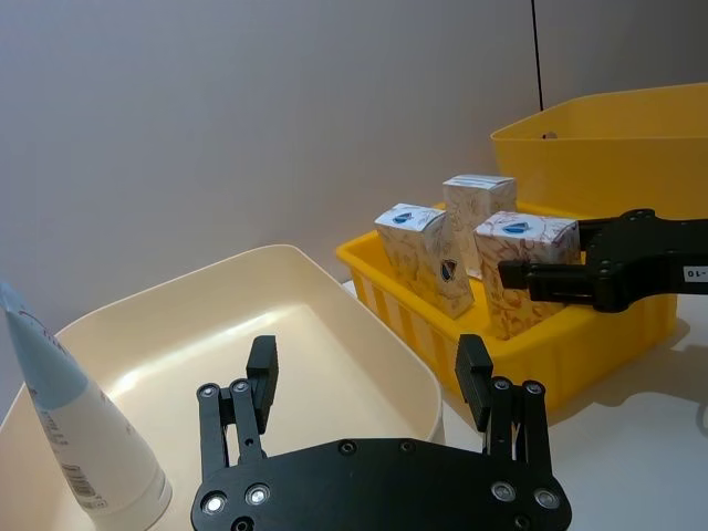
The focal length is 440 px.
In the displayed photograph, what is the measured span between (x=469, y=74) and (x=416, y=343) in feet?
1.141

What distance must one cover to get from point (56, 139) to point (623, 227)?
1.457 ft

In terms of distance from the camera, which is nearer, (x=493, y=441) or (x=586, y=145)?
(x=493, y=441)

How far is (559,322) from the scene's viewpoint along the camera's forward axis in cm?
24.6

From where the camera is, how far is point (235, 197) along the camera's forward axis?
451 millimetres

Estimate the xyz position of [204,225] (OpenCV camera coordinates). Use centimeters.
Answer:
(-15.3, -4.4, 44.8)

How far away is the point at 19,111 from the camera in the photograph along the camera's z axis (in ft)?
1.183

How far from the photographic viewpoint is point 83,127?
1.252 feet

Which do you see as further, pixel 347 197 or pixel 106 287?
pixel 347 197

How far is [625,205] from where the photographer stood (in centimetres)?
39.9

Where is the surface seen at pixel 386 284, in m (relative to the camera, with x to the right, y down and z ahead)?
(0.026, 0.013, 0.342)

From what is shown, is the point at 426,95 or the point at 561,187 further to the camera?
the point at 426,95

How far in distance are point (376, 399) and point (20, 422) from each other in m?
0.251

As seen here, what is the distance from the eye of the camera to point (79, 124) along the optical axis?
1.244ft

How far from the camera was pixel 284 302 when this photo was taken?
0.485 metres

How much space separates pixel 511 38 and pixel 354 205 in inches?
11.04

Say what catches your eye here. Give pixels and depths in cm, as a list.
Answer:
- cream plastic bin (365,353): 32.7 cm

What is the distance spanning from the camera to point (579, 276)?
0.246 metres
